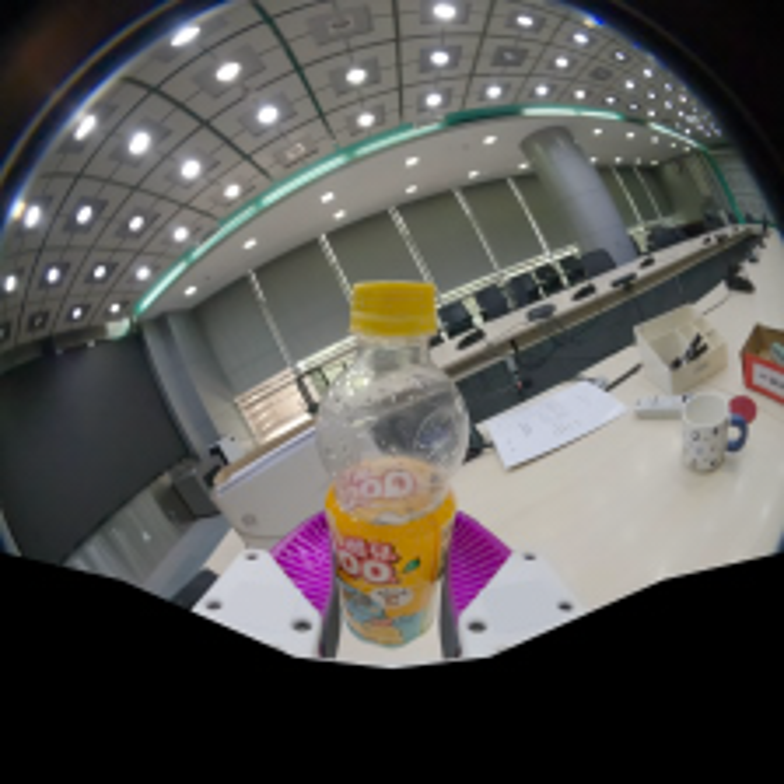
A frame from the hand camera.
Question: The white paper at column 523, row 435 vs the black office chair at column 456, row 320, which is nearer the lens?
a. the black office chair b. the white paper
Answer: b

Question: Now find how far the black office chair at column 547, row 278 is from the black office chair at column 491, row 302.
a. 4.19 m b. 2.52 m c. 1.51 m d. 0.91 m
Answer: c

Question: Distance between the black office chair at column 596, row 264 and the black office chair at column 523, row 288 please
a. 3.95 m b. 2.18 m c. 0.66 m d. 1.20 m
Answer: b

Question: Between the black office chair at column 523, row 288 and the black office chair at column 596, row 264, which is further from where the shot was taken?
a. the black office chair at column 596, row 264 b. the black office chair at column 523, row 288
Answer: b

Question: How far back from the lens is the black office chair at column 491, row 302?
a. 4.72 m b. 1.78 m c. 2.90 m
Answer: a

